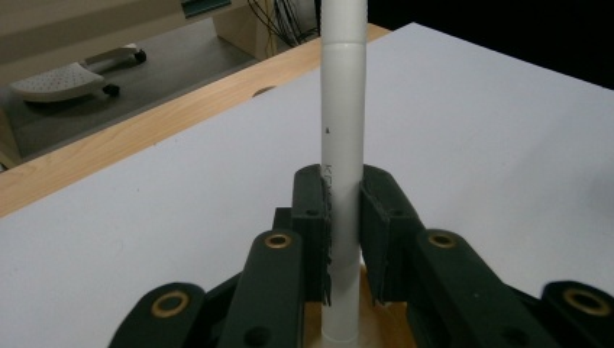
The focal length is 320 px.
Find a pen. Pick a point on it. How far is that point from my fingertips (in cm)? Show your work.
Where the fingertips would meet: at (334, 195), depth ≈ 11.4 cm
Pen: at (342, 131), depth ≈ 8.7 cm
Ahead = object depth − fingertip depth = 8.7 − 11.4 = -2.7 cm
Right of the fingertips ≈ 0.0 cm
Down from the fingertips ≈ -1.9 cm
Distance = √(ahead² + right² + down²) = √((-2.7)² + 0.0² + (-1.9)²) = 3.3 cm
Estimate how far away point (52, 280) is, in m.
0.212
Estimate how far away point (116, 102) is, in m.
1.435
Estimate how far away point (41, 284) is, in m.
0.210
